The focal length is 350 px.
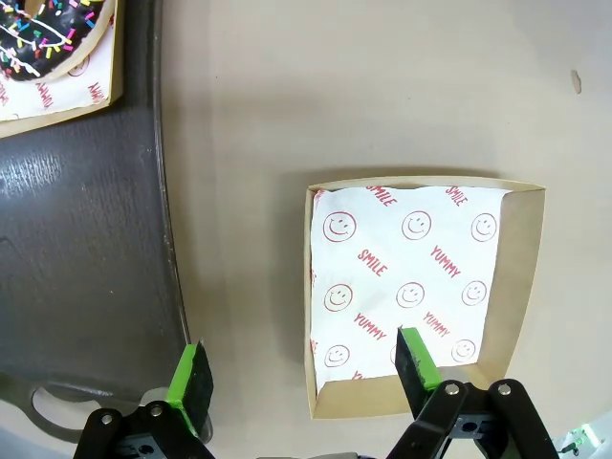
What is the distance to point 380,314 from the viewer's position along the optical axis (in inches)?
8.13

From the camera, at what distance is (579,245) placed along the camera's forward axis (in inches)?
7.77

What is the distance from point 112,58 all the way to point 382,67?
134 mm

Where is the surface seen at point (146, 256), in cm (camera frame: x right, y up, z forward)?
(-9.3, -1.3, 18.8)

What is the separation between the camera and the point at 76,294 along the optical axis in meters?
0.194

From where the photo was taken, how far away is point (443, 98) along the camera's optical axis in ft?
0.559

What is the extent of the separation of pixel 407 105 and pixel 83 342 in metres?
0.263

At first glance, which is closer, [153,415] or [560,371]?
[153,415]

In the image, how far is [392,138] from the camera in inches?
6.95

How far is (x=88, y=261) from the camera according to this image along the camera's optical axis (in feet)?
0.616

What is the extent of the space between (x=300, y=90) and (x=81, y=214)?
0.482 ft

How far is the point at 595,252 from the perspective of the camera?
0.200 meters

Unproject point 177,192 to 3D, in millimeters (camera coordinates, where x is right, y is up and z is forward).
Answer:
(-71, 23, 182)

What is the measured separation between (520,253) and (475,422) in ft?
0.429

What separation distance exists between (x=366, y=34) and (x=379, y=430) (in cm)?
27.2

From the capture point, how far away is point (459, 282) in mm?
202

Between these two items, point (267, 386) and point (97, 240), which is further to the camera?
point (267, 386)

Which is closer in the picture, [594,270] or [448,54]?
[448,54]

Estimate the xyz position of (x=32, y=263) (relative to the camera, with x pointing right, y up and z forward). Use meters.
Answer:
(-0.190, -0.021, 0.188)

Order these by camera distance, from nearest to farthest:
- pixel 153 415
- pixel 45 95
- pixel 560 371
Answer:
1. pixel 153 415
2. pixel 45 95
3. pixel 560 371

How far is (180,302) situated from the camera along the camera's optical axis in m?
0.199

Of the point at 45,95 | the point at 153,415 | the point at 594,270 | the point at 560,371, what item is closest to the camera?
the point at 153,415

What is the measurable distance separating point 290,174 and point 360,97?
56mm
